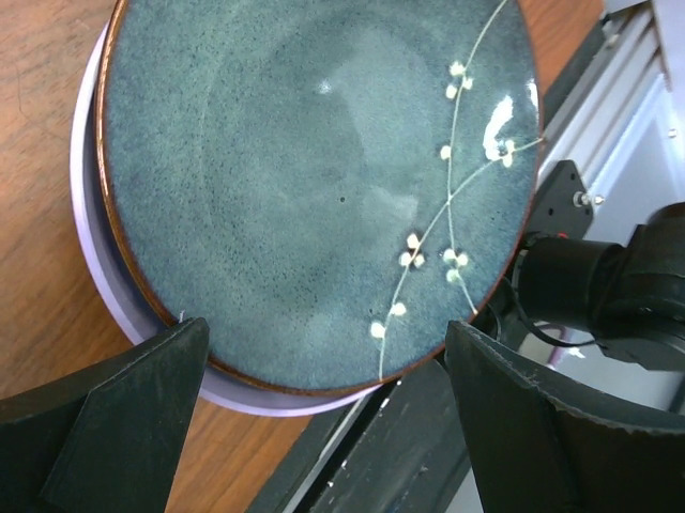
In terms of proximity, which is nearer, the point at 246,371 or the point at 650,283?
the point at 246,371

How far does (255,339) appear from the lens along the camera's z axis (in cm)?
17.3

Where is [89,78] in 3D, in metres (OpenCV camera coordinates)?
(-0.074, -0.052, 0.118)

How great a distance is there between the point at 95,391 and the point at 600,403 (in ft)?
0.317

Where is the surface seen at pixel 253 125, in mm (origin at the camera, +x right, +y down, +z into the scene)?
(-37, -52, 160)

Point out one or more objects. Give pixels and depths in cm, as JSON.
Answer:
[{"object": "lavender plate", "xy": [94, 268], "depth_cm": 12.6}, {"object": "dark teal plate", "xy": [322, 182], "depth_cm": 18.4}]

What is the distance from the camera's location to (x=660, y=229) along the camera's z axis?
0.231 m

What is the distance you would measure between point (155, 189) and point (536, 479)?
133 millimetres

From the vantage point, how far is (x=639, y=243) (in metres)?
0.238

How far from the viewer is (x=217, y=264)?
161 mm

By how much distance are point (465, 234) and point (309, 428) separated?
0.141m

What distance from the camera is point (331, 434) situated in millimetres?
248

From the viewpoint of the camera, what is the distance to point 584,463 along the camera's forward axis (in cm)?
6.4

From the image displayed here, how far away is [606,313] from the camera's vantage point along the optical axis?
0.776 feet

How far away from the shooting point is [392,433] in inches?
10.59

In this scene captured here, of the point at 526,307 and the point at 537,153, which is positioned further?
the point at 526,307

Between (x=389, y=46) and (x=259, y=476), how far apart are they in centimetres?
22.3
